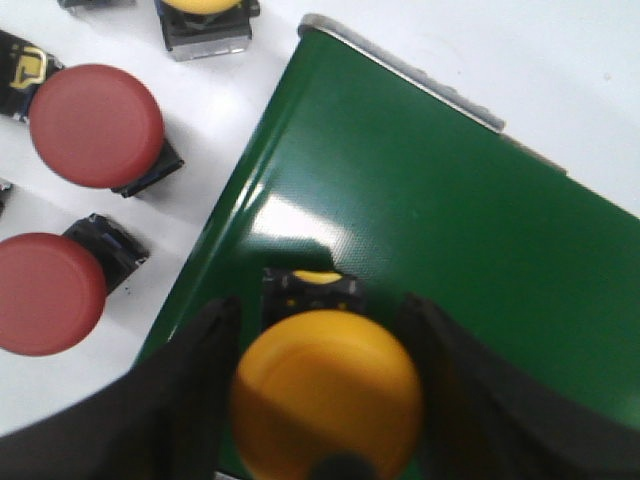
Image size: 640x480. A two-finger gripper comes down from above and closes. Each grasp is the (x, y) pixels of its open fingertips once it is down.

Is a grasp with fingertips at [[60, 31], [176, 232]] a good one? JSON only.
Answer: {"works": true}

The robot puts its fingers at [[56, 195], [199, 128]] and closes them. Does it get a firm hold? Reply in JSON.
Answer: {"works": true}

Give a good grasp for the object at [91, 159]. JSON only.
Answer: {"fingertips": [[74, 210], [158, 64]]}

